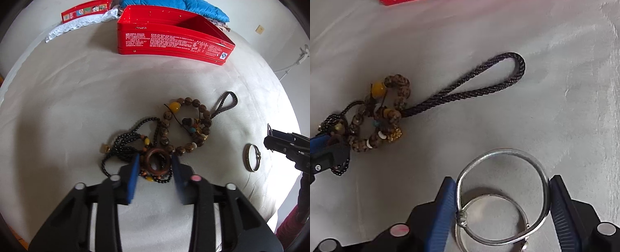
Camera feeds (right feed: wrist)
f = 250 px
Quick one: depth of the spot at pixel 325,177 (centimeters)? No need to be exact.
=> 23 cm
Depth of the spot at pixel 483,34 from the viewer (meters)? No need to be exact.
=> 0.21 m
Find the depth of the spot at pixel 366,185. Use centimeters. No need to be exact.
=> 20 cm
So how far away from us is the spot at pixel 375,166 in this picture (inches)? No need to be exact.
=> 8 in
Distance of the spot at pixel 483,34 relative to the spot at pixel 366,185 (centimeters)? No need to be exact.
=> 17 cm
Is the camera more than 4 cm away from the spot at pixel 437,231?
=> Yes
